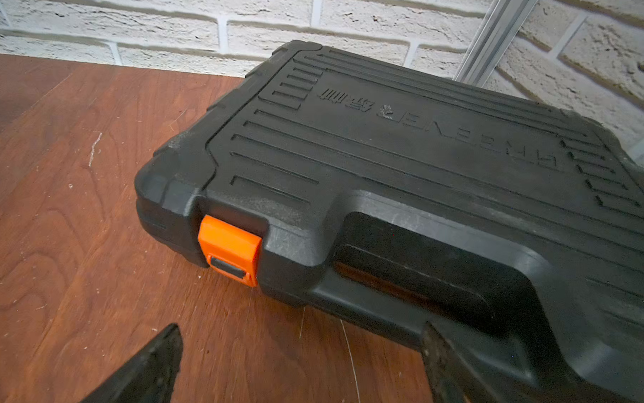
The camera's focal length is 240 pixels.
Please tell me the depth of the black tool case at (416, 167) as seen from the camera. Report lengths in cm. About 17.0 centimeters
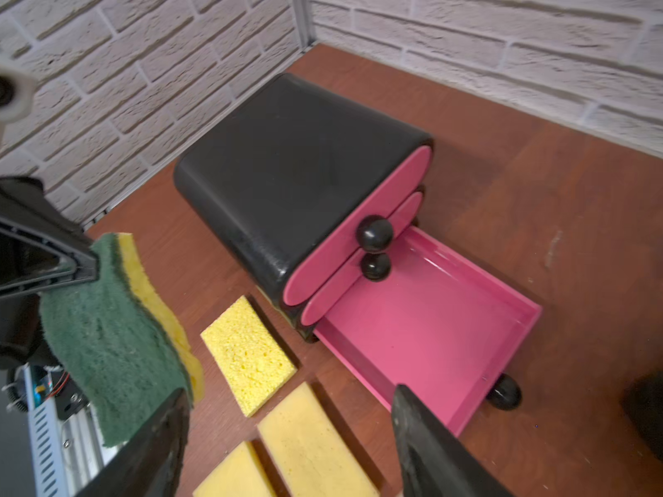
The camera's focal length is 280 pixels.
Please tell me the depth of the pink bottom drawer at (424, 318) as seen from the camera. Report lengths in cm. About 35.2 centimeters
